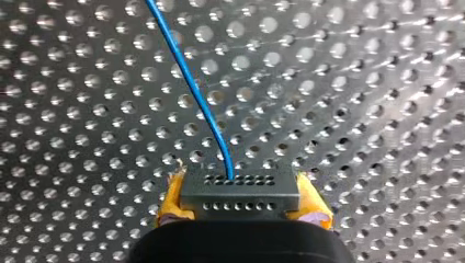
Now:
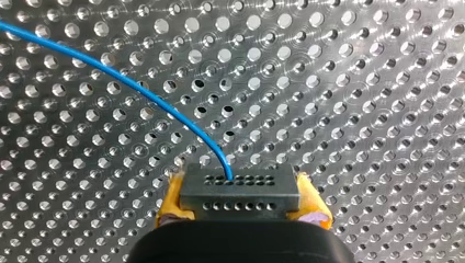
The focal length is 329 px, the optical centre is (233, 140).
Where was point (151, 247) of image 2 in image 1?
on the gripper
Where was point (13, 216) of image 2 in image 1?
out of view
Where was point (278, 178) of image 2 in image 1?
on the gripper
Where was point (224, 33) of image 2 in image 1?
out of view
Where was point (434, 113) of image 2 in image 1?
out of view
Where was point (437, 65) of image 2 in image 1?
out of view
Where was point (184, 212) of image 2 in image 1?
moved
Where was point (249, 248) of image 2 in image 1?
on the gripper
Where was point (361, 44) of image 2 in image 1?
out of view
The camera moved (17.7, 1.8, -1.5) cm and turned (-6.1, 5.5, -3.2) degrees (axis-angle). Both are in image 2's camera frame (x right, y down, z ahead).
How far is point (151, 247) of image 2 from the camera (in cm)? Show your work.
In image 1: it moves with the camera, so can't triangulate
Depth by eye ≈ 7.8 cm
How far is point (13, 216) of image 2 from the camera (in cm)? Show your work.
In image 1: out of view, so can't triangulate
Depth by eye ≈ 29.2 cm
